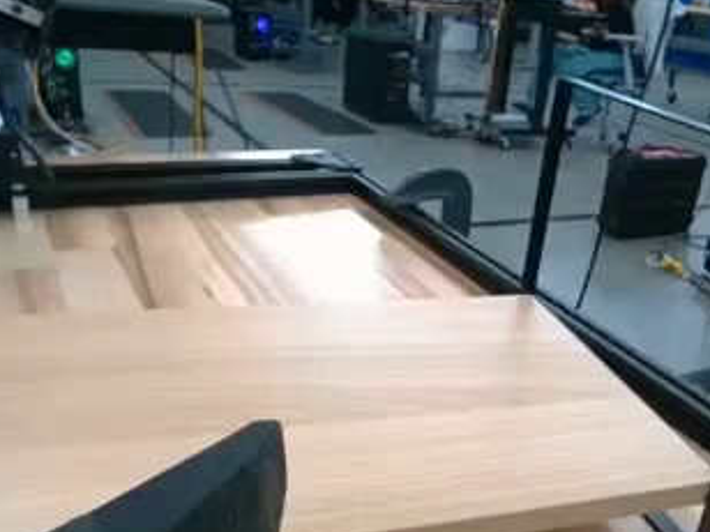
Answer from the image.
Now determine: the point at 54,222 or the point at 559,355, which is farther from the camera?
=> the point at 54,222
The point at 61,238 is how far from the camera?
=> 0.639 m
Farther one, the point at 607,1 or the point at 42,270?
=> the point at 607,1
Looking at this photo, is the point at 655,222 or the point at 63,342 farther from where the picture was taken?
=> the point at 655,222
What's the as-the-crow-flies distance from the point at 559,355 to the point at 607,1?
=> 4.721 m
